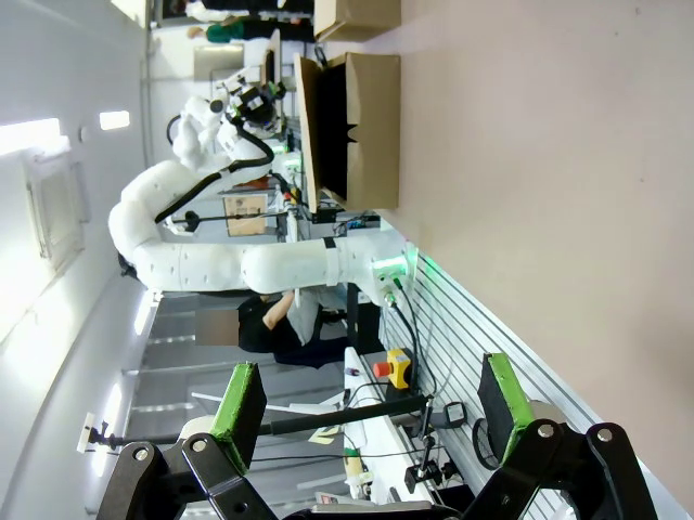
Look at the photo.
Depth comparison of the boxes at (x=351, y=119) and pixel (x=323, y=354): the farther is pixel (x=323, y=354).
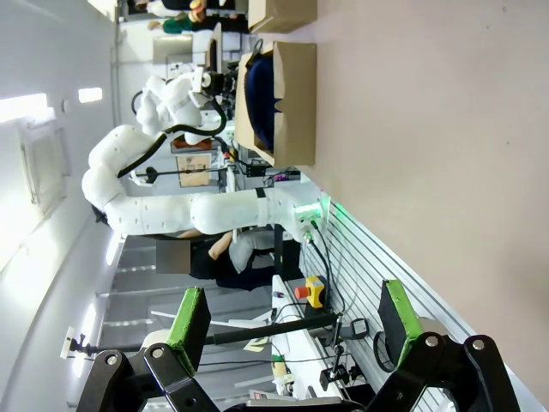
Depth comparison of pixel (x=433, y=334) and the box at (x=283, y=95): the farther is the box at (x=283, y=95).
